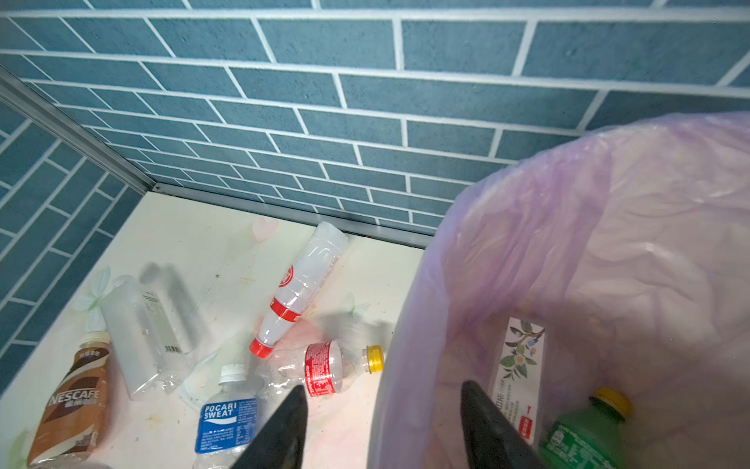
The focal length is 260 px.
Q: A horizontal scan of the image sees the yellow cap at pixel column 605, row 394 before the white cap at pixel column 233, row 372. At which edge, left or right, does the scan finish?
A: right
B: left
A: B
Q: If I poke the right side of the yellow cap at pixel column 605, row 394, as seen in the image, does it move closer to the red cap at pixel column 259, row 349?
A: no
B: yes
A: B
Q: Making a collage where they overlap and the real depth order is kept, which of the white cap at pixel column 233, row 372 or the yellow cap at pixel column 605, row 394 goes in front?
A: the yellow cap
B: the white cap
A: A
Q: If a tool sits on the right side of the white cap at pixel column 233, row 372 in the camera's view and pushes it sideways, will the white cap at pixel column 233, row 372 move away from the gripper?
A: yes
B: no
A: A
